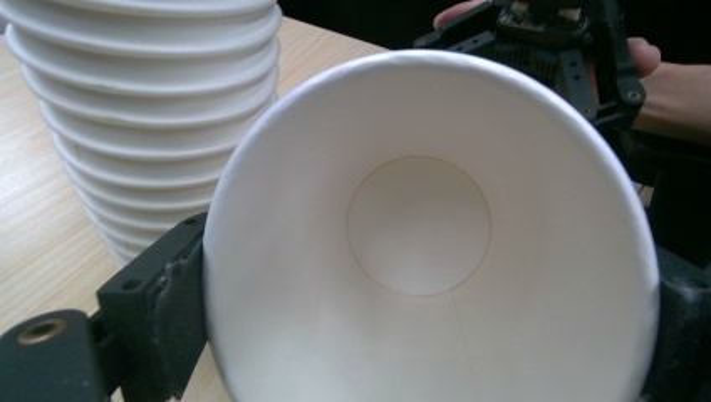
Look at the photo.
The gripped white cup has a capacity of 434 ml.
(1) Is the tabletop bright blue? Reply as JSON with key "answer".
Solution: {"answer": "no"}
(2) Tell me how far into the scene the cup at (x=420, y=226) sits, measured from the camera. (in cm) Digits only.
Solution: 10.7
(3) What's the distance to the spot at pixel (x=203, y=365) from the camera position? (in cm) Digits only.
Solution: 18.5
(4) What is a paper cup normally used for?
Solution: It is used for holding drinks.
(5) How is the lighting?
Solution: Dim and soft, slightly grainy
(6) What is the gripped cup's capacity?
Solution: 434 ml
